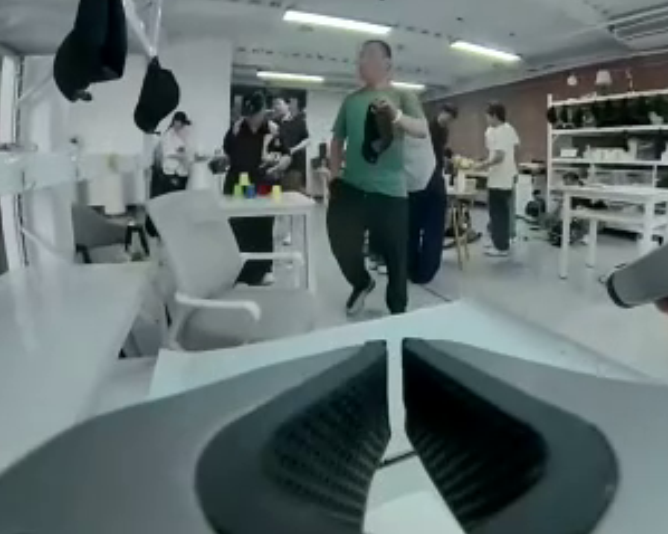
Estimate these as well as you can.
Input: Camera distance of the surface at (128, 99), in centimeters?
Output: 419.2 cm
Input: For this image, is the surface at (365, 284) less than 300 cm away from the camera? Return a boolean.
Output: true
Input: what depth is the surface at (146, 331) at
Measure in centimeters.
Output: 182.9 cm
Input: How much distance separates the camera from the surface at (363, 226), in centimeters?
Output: 202.3 cm
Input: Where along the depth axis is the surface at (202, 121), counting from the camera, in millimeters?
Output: 4742 mm
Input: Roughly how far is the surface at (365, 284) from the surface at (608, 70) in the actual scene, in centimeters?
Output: 446.4 cm
